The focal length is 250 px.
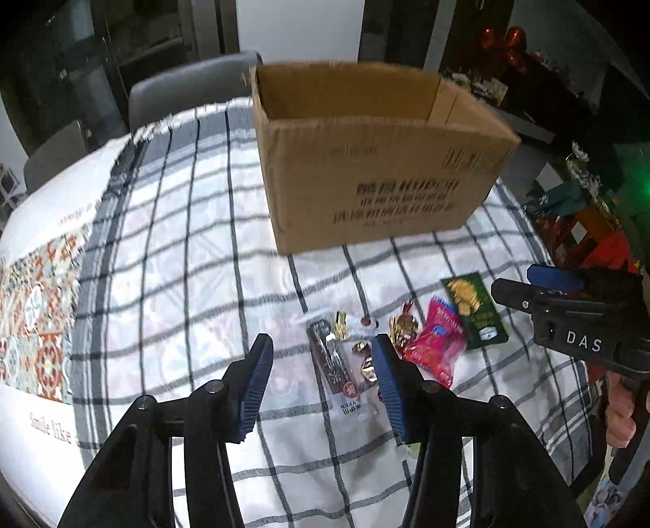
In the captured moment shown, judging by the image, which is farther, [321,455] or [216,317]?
[216,317]

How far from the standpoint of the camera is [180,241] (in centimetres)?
26.1

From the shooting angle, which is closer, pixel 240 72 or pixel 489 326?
pixel 489 326

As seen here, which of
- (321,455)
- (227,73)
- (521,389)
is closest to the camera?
(321,455)

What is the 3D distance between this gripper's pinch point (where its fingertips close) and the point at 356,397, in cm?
8.8

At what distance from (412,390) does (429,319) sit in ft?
0.544

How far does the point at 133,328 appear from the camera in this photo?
210 mm

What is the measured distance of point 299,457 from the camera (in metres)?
0.170

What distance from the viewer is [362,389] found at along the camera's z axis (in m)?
0.201

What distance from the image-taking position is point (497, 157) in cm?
16.8

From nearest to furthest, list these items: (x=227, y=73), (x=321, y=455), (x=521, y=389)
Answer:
(x=321, y=455) → (x=521, y=389) → (x=227, y=73)

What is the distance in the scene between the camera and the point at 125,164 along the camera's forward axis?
0.342 m

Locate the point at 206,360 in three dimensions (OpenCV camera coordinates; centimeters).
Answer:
(-10.7, 7.8, 20.4)

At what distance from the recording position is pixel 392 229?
0.254 meters

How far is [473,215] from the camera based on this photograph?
0.993 ft

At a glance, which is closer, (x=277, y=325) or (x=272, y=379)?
(x=272, y=379)

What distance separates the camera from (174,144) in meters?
0.361

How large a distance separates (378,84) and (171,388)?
390 millimetres

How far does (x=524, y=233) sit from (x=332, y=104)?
342 millimetres

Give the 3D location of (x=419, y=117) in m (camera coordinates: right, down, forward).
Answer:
(0.133, -0.216, 0.272)

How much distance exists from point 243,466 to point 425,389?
18.6 centimetres

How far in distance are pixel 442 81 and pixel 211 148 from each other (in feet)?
1.188

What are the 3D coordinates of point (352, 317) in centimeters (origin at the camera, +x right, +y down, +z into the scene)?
(2.8, 3.7, 22.5)

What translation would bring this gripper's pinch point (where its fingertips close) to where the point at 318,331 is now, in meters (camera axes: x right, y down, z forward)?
(-0.003, 0.012, 0.079)

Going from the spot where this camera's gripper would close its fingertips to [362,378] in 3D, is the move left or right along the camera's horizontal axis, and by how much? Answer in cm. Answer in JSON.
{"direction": "right", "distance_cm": 3.5}

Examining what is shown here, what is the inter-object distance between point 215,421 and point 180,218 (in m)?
0.287

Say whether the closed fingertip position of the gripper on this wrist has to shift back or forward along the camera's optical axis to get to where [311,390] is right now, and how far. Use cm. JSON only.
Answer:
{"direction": "forward", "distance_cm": 6.8}
